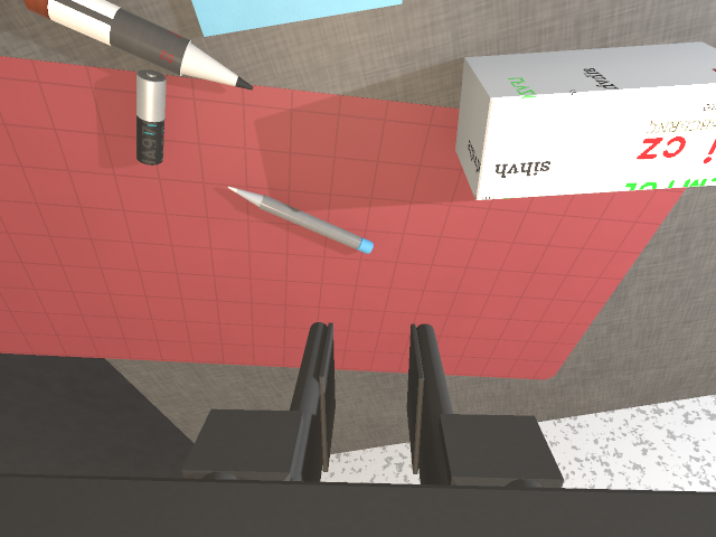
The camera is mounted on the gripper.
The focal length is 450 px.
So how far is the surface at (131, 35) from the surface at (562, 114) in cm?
20.3 centimeters
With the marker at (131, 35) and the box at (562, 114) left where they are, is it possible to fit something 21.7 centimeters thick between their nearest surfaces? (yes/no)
no
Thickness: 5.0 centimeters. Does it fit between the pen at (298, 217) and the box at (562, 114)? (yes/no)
yes
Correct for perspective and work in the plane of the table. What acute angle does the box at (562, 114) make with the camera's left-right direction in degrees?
3 deg
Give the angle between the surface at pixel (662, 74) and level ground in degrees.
90 deg
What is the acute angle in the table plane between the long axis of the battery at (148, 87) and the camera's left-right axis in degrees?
72 deg
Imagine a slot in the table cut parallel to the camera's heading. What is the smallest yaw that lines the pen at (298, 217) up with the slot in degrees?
58 deg
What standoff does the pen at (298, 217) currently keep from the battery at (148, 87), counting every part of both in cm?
4.0 centimeters
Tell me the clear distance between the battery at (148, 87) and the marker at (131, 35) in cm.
0.6 centimeters
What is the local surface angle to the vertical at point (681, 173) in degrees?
90 deg
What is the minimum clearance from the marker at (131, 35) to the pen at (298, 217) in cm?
6.5 centimeters
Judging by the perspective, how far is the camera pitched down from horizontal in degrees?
48 deg
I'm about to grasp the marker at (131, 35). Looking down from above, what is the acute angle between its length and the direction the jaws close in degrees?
27 deg
